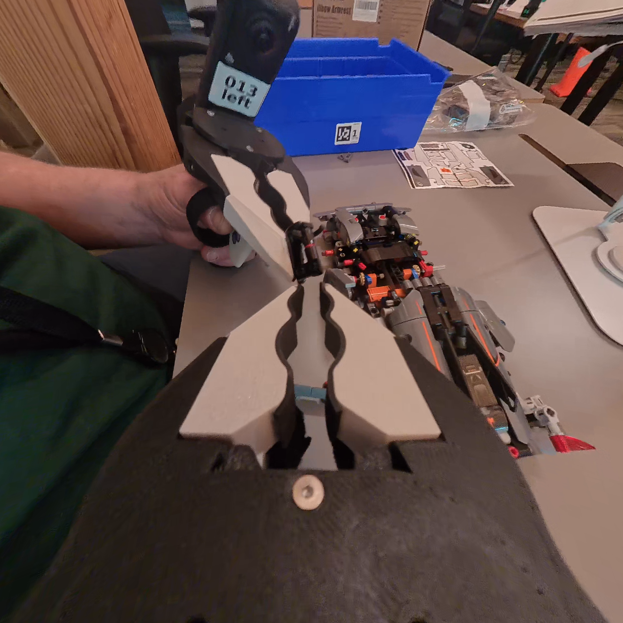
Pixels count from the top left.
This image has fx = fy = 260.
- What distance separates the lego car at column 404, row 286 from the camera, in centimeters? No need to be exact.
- Approximately 21 centimeters.
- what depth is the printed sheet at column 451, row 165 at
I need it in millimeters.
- 432 millimeters from the camera.
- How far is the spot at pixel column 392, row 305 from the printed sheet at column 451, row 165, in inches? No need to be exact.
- Somewhere around 15 inches.
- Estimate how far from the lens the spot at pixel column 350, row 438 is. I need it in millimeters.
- I'd say 72 millimeters.
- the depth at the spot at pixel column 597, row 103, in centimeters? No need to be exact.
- Depth: 166 centimeters.
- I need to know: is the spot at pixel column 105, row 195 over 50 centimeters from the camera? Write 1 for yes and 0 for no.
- 0
